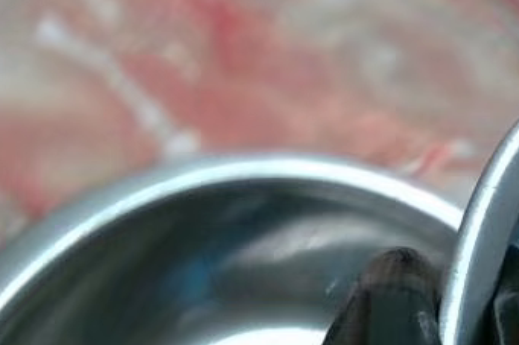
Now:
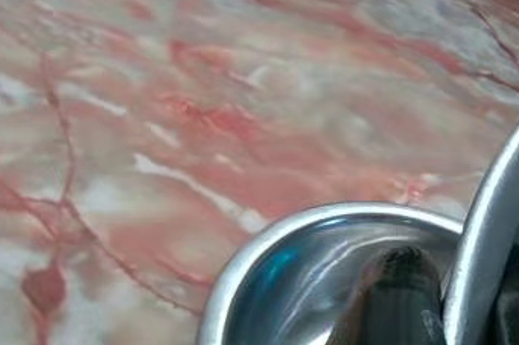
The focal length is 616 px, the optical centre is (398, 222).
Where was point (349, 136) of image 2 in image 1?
[367, 67]
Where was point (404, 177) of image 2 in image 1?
[423, 138]
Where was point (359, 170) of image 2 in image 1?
[366, 115]
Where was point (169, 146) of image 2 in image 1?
[102, 18]
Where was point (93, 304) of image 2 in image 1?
out of view
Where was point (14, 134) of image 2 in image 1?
out of view
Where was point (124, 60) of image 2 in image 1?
out of view
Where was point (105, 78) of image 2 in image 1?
out of view
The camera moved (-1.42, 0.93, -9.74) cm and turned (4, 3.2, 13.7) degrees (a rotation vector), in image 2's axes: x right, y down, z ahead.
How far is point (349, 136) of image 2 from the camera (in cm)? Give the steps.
In image 1: (367, 67)
Lens distortion: small
Corrected for the turn = (367, 67) rotated by (-4, -3.2, -13.7) degrees = (303, 126)
Disparity in x = 303 - 349 = -46 px
Pixels from centre = 303 - 398 = -95 px
Depth = (focal length · move right - pixels from centre · move ahead) / disparity = (616 · (-1.42) - (-95) · (-9.74)) / (-46) = (-874.72 - 925.3) / (-46) = -1800.02 / (-46) = 39.1 cm
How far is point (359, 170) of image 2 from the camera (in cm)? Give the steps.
In image 1: (366, 115)
Lens distortion: small
Corrected for the turn = (366, 115) rotated by (-4, -3.2, -13.7) degrees = (313, 173)
Disparity in x = 313 - 359 = -46 px
Pixels from centre = 313 - 398 = -85 px
Depth = (focal length · move right - pixels from centre · move ahead) / disparity = (616 · (-1.42) - (-85) · (-9.74)) / (-46) = (-874.72 - 827.9) / (-46) = -1702.62 / (-46) = 37.0 cm
